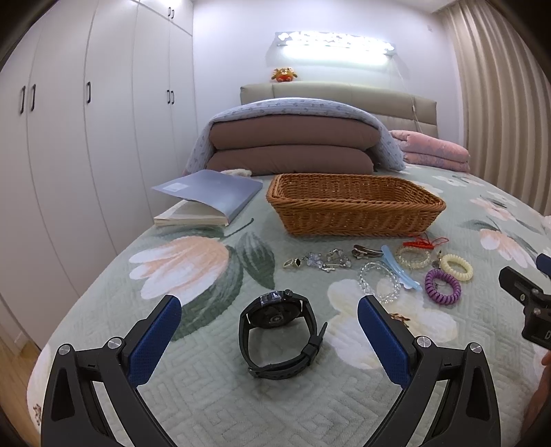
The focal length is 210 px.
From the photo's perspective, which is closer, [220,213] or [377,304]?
[377,304]

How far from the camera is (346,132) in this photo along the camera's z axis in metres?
0.667

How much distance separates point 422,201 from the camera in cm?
30.7

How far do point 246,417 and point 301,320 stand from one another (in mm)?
100

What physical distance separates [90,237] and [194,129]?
4.874 feet

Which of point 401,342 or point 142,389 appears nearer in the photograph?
point 401,342

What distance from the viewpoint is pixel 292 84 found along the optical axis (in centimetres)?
147.2

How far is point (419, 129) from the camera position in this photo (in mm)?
1439

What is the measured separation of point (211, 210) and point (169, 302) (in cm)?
32.0

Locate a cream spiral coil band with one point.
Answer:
[457, 266]

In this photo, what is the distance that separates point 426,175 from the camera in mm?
784

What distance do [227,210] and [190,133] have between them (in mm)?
1786

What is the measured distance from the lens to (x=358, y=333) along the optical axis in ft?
0.524

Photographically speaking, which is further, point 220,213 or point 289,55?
point 289,55

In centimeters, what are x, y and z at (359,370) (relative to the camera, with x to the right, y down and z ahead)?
(6.7, 10.3, 12.8)

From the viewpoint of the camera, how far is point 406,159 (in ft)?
3.771

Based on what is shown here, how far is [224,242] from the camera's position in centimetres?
31.7

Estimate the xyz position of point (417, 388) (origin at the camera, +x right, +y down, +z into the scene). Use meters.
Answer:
(0.045, 0.047, 0.040)

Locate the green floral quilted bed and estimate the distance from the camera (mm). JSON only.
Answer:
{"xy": [214, 385], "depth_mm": 125}
